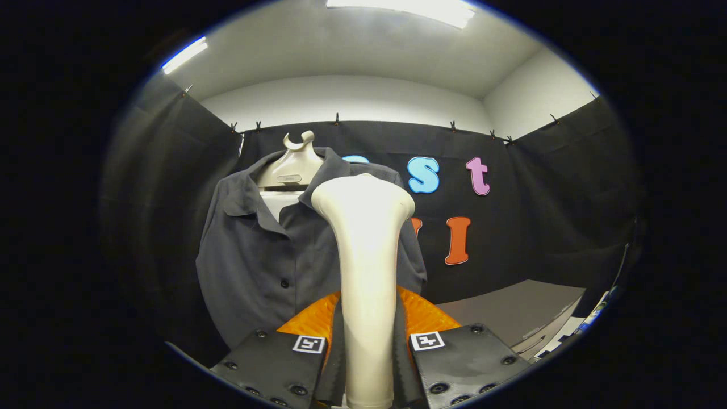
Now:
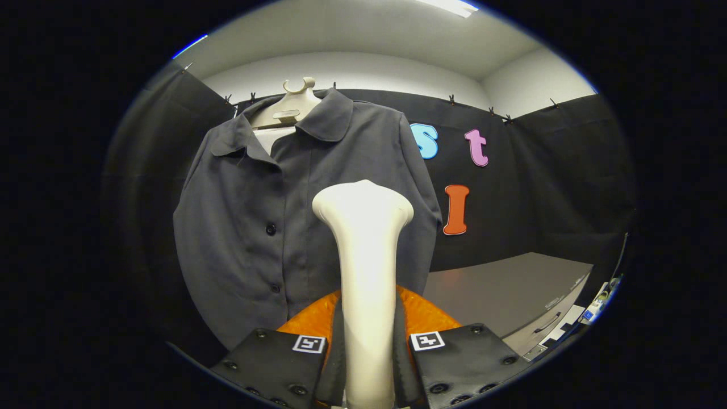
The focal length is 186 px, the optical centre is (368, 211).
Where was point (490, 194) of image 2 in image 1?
[491, 222]
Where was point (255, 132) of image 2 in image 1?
[263, 194]
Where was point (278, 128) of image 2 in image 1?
[283, 192]
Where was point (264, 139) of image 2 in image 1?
[271, 204]
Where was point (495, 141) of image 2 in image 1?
[496, 167]
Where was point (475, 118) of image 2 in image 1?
[476, 144]
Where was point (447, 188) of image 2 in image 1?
[449, 221]
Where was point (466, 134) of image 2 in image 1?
[467, 163]
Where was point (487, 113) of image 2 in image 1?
[488, 137]
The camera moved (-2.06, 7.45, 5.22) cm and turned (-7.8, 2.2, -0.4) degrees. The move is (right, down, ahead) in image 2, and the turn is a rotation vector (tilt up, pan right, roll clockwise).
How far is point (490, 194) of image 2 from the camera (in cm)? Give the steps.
In image 1: (491, 222)
Lens distortion: too large to triangulate
Depth by eye ≈ 106.9 cm
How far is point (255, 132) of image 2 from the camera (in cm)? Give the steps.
In image 1: (263, 194)
Lens distortion: too large to triangulate
Depth by eye ≈ 25.1 cm
